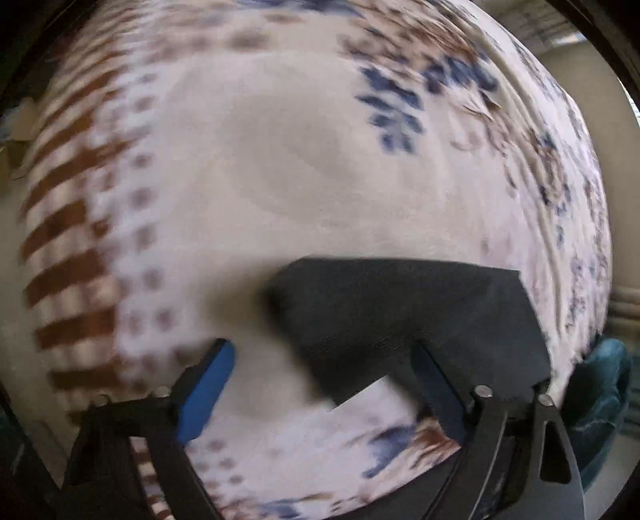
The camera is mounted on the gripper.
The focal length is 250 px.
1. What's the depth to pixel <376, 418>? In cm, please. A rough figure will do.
12 cm.
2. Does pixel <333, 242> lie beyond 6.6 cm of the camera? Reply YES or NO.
YES.
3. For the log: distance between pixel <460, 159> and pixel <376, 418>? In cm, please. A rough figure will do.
17 cm.
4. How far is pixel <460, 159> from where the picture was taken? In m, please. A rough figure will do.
0.13 m.
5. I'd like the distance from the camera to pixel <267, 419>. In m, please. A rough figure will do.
0.10 m.
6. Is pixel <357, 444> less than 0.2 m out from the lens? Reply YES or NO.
YES.
